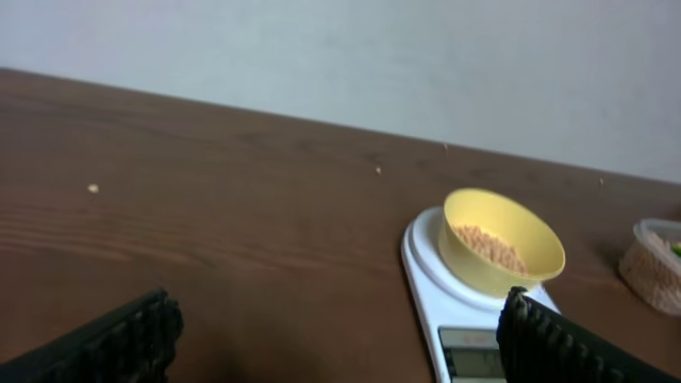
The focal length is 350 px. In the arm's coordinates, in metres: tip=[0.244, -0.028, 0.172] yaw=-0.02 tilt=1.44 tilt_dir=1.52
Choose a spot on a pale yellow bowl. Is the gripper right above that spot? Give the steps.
Pale yellow bowl: pixel (475, 265)
Spot straight below the gripper: below the picture
Gap right in the picture ≈ 0.142 m
Gap up in the picture ≈ 0.153 m
Picture right, in the arm's axes = (cos(yaw), sin(yaw)) = (cos(-0.02), sin(-0.02)) = (1.000, -0.020)
Picture up, in the arm's axes = (-sin(yaw), cos(yaw)) = (0.020, 1.000)
Move = gap right · picture right + gap up · picture up = 0.142 · (1.000, -0.020) + 0.153 · (0.020, 1.000) = (0.145, 0.150) m
Goal = tip + move = (0.244, -0.028) + (0.145, 0.150) = (0.389, 0.122) m
Length of the move = √(0.145² + 0.150²) = 0.209 m
Lined up (within 0.02 m)? 0.209 ≥ 0.02, so no
